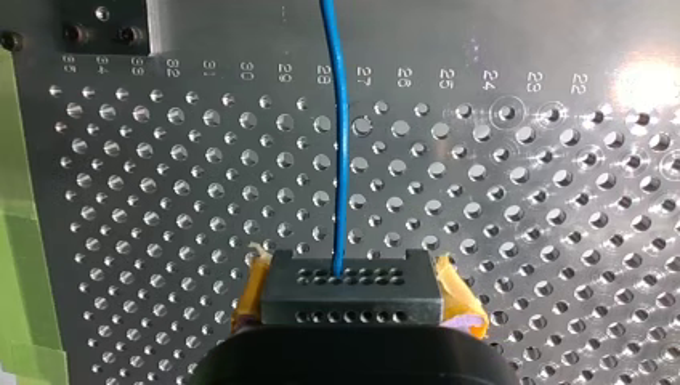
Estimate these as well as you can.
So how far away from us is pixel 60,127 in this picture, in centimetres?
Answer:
27.5 centimetres.
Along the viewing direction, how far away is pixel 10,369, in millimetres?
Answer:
336 millimetres.
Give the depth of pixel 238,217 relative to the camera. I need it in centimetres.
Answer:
27.2 centimetres.
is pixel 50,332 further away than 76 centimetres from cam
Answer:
No.
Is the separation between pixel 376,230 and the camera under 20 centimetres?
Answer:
No.
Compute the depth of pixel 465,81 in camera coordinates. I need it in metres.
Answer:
0.231 metres.
